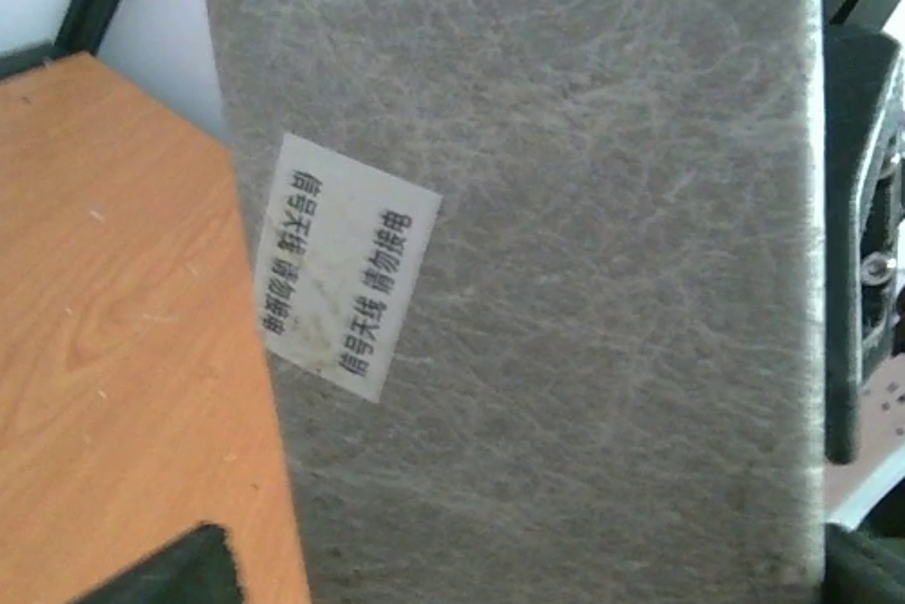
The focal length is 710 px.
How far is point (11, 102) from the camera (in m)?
0.562
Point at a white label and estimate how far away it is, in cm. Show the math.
Position in the image: (347, 228)
Edge pixels: (302, 366), (363, 166)
Apparent size = sqrt((363 - 302)**2 + (366 - 166)**2) = 209 px
Actual size ~ 2.2 cm
Distance = focal length * actual size / apparent size = 710 * 2.2 / 209 = 7.5 cm
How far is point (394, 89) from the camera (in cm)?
6.7
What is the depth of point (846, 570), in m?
0.080
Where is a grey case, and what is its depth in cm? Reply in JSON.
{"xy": [604, 75], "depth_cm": 6.1}
